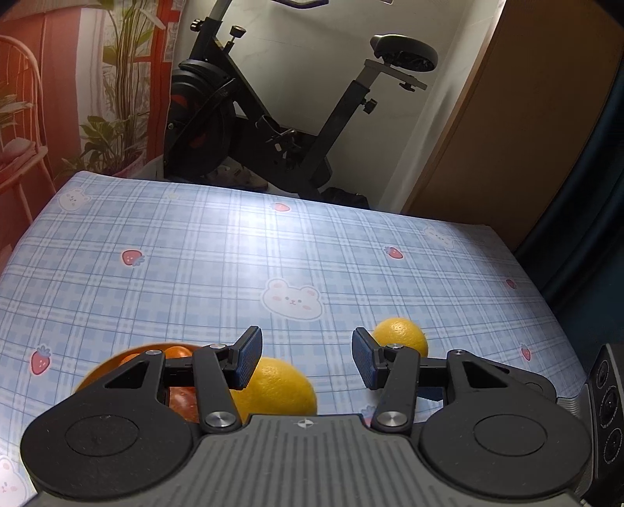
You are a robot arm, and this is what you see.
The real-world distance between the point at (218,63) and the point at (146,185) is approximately 726 millimetres.
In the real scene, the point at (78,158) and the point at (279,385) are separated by 833 millimetres, point to point.
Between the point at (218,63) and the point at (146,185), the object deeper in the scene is the point at (218,63).
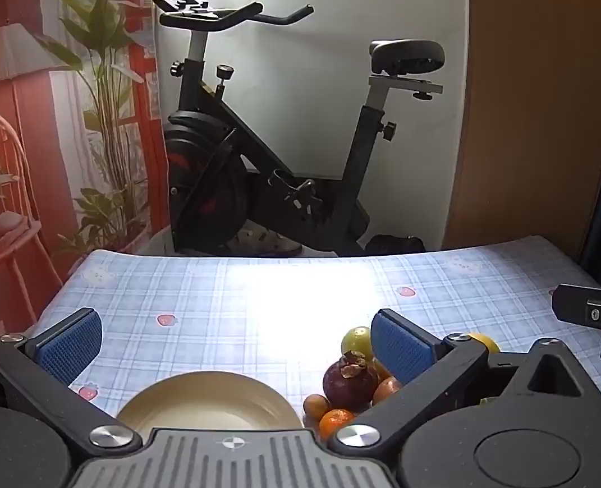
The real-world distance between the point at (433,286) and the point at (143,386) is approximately 442 millimetres.
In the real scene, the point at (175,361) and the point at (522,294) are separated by 526 millimetres, point to point.
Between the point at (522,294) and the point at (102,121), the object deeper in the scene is the point at (102,121).
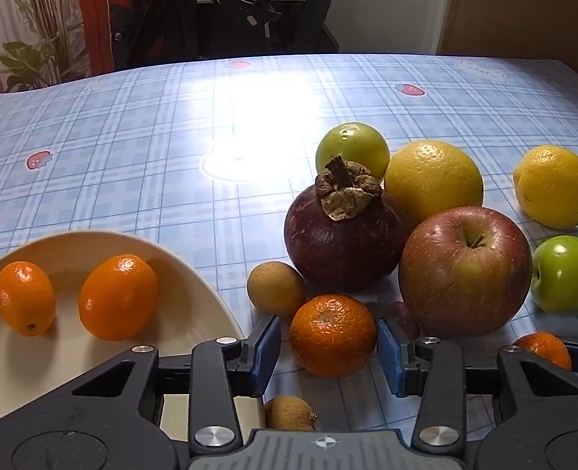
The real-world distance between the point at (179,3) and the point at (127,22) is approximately 192 millimetres.
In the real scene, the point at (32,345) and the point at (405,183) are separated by 222 millimetres, point to point.
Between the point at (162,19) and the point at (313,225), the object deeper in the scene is the point at (162,19).
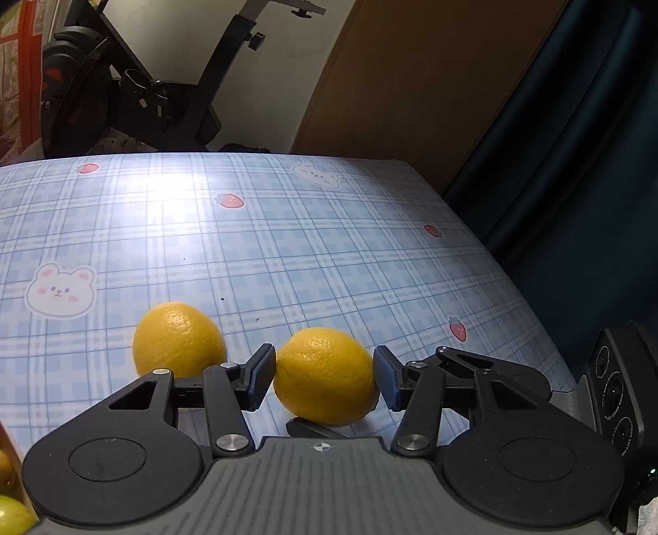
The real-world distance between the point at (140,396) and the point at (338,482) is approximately 66 millimetres.
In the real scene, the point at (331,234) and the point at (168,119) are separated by 732 millimetres, point to point.
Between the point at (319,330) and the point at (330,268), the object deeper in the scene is the point at (330,268).
